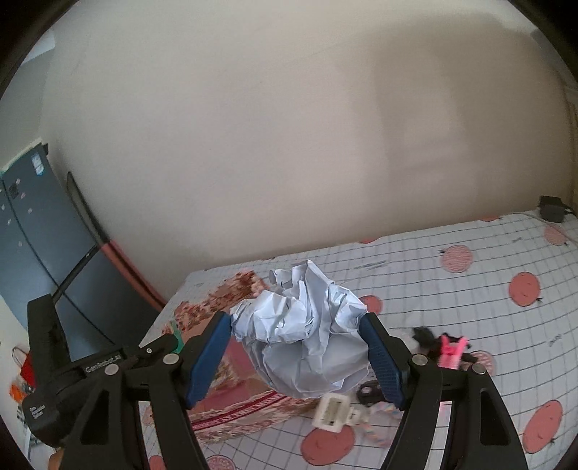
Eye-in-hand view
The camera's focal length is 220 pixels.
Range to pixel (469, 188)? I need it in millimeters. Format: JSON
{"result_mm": 362}
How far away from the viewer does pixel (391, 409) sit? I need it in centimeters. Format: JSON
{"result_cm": 20}
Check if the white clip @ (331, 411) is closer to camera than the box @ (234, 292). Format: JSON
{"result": true}
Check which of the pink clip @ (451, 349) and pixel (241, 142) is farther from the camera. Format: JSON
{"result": "pixel (241, 142)"}
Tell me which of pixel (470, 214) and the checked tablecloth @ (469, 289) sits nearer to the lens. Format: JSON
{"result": "checked tablecloth @ (469, 289)"}
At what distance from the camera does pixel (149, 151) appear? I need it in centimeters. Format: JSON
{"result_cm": 59}
